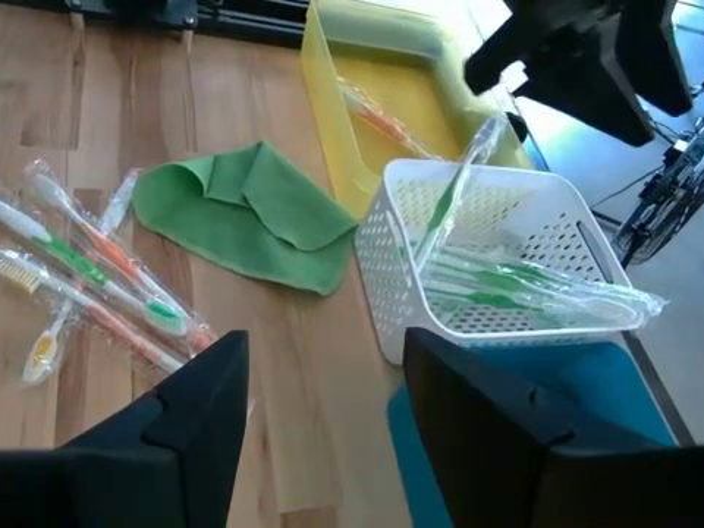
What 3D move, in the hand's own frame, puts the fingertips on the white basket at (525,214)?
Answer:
The fingertips will meet the white basket at (525,214) after a gripper-frame move of 21.0 centimeters to the right, 5.8 centimeters down and 33.7 centimeters forward.
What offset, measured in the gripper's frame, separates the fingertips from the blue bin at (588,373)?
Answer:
22.6 centimeters to the right, 15.7 centimeters down and 22.5 centimeters forward in the gripper frame.
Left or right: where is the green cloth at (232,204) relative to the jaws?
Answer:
It's left for the green cloth at (232,204).
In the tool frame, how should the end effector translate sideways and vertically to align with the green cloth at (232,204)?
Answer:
The in-plane displacement from the gripper axis to the green cloth at (232,204) amounts to 5.9 centimeters to the left and 3.9 centimeters down.
